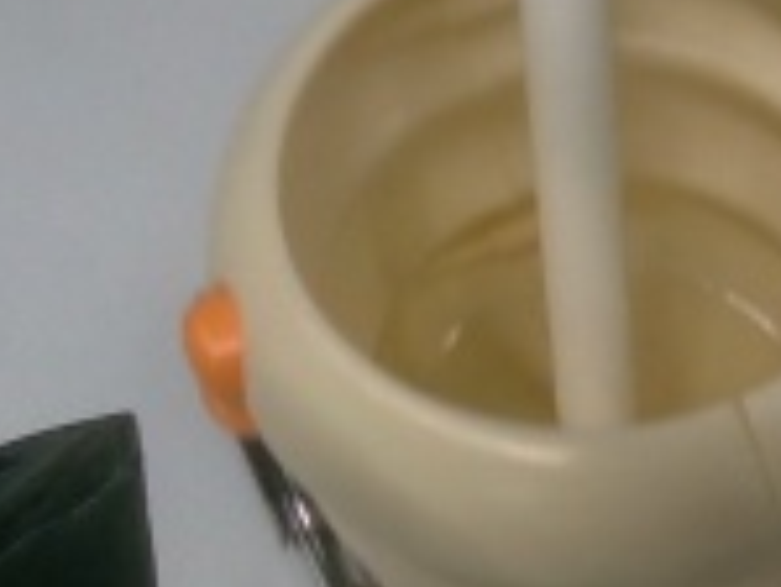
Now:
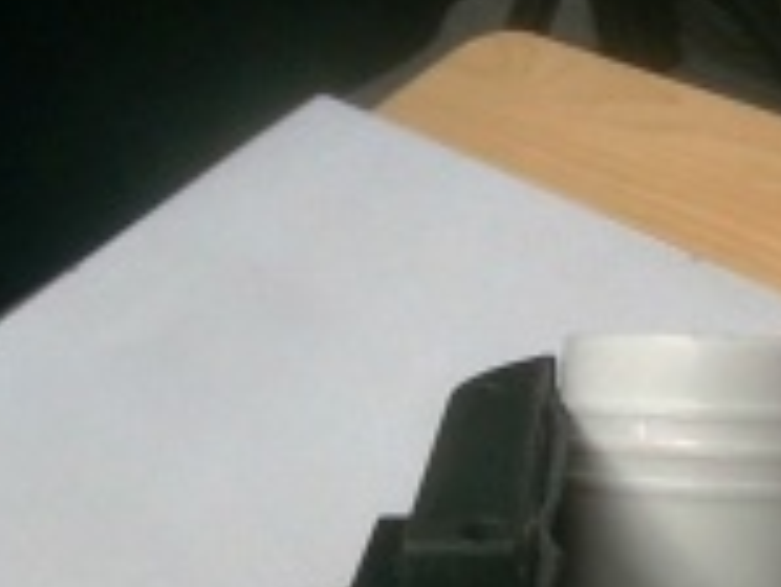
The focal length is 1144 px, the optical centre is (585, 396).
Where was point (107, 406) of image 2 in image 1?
out of view
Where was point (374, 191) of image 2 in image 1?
out of view
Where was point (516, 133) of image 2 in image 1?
out of view
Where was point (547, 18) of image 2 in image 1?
out of view
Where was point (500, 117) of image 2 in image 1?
out of view
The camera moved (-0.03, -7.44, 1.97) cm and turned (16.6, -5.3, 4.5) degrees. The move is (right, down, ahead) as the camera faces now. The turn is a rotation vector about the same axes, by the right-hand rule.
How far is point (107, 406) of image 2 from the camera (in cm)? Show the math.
Match in image 1: out of view, so can't triangulate
Estimated depth ≈ 37.2 cm
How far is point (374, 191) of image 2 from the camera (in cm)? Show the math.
Match in image 1: out of view, so can't triangulate
Estimated depth ≈ 42.3 cm
